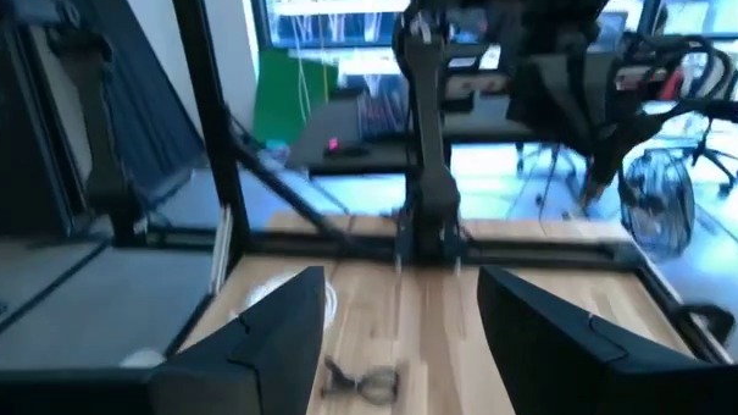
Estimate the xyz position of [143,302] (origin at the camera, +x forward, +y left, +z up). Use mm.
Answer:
(1945, 1120, -469)

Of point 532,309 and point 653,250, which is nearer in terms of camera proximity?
point 532,309

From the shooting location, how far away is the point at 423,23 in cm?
60.3

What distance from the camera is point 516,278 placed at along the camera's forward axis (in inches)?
3.78

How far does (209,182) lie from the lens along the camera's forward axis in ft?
10.434

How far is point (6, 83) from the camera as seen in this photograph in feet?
7.009

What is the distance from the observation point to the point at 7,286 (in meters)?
2.083

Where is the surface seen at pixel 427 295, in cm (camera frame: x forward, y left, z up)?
(66.9, -9.9, -15.0)

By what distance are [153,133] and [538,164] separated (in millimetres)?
3091

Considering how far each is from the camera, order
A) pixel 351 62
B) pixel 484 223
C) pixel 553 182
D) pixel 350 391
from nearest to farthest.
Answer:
pixel 350 391 → pixel 484 223 → pixel 553 182 → pixel 351 62

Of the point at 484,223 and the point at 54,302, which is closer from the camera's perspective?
the point at 484,223

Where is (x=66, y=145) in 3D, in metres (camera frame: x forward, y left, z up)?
(2.468, 1.901, 0.387)

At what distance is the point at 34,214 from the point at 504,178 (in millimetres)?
3229

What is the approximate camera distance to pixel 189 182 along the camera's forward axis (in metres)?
3.196

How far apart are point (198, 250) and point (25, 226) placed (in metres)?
2.453

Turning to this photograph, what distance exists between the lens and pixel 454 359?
1.809 ft

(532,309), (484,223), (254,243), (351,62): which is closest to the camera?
(532,309)

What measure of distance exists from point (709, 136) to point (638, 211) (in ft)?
6.256

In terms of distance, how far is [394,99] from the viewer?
144.0cm

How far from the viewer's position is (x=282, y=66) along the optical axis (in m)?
3.295

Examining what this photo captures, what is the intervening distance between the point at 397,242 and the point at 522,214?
6.881ft

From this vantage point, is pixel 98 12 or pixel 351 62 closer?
pixel 98 12

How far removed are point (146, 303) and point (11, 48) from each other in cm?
154.1
